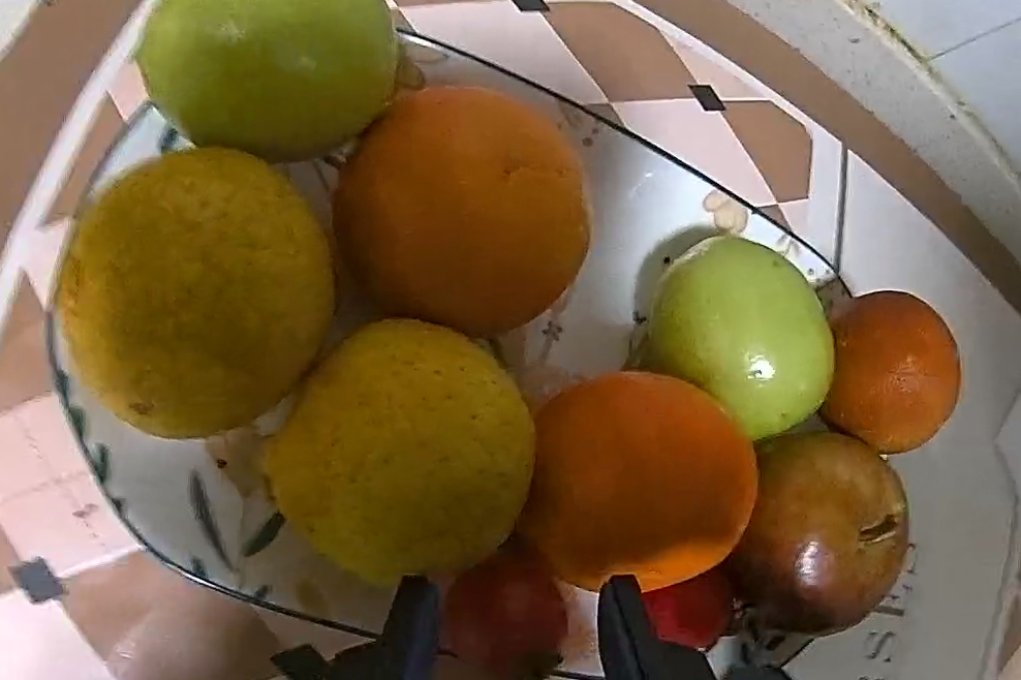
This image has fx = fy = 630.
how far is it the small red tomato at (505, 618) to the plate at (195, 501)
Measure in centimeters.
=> 8.0 centimeters
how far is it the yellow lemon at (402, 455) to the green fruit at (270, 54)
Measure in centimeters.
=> 8.3 centimeters
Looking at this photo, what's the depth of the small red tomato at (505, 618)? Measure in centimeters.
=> 13.5 centimeters
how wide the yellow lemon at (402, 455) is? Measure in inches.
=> 2.0 inches
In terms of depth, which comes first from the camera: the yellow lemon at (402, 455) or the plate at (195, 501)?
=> the yellow lemon
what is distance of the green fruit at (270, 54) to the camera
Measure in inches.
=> 3.9 inches
